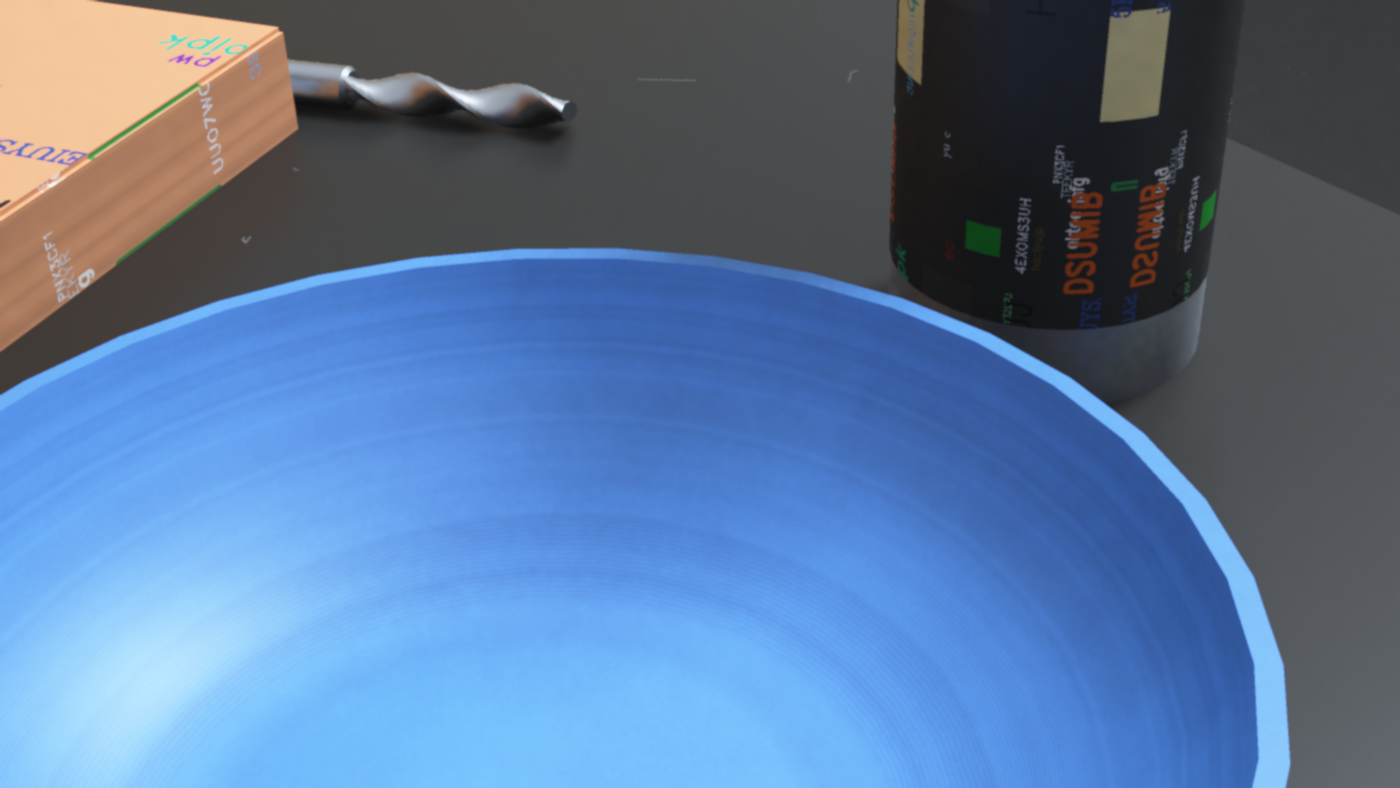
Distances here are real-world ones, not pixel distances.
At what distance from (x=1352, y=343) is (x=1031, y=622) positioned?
119mm

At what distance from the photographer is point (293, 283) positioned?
0.891ft

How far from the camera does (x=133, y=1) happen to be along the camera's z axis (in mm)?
476

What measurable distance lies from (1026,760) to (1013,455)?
0.142ft

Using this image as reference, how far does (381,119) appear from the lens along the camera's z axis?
412mm

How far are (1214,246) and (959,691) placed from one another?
0.15 meters

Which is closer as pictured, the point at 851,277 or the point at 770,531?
the point at 770,531

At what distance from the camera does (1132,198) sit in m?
0.29

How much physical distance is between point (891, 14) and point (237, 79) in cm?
16.1

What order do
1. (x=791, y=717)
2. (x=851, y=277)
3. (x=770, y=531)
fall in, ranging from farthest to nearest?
(x=851, y=277) → (x=770, y=531) → (x=791, y=717)

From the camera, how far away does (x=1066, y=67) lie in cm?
27.7

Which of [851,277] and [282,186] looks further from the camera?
[282,186]

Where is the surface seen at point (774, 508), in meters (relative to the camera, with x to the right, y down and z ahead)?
(0.011, 0.016, 0.265)

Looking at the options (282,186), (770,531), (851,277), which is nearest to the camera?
(770,531)

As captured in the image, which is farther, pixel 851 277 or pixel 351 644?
pixel 851 277

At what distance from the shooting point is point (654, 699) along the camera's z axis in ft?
0.81

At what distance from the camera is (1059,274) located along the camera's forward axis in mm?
296

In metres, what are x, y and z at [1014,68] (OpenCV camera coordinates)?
(0.047, -0.049, 0.280)

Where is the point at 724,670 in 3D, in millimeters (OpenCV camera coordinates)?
(3, 37, 251)

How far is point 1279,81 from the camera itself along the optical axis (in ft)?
8.31

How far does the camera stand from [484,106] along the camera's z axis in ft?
1.32

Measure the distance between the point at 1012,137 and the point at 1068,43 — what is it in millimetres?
18

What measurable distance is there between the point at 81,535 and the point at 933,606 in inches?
4.48
